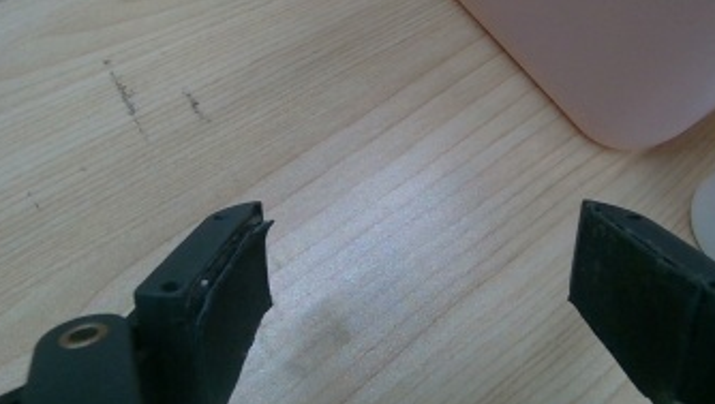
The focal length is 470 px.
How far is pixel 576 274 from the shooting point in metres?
0.099

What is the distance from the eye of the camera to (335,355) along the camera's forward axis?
0.467 feet

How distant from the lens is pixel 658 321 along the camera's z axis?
73 mm

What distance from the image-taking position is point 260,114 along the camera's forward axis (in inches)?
6.85

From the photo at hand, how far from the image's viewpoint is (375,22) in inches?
7.43

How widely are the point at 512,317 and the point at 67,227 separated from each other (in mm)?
150

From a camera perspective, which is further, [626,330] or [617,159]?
[617,159]

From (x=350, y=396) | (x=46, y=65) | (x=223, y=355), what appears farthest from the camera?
(x=46, y=65)

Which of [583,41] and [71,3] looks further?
[71,3]

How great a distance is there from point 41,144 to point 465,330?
0.162m

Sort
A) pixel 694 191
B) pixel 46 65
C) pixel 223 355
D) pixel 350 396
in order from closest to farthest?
pixel 223 355, pixel 350 396, pixel 694 191, pixel 46 65

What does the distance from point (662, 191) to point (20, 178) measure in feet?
0.742

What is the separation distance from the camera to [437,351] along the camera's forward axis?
142 millimetres

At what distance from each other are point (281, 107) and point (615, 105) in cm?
11.6

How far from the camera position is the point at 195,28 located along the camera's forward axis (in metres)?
0.189

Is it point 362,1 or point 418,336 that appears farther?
point 362,1

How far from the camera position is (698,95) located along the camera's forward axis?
131 mm

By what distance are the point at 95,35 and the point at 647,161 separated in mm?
217

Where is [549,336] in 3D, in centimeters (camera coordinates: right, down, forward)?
(6.0, 4.2, 14.3)

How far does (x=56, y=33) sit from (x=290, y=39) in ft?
0.307

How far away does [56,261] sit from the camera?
15.5 centimetres

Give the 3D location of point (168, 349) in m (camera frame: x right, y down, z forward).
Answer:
(-0.028, 0.022, 0.068)

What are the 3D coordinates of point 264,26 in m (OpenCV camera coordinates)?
(-0.037, -0.071, 0.189)
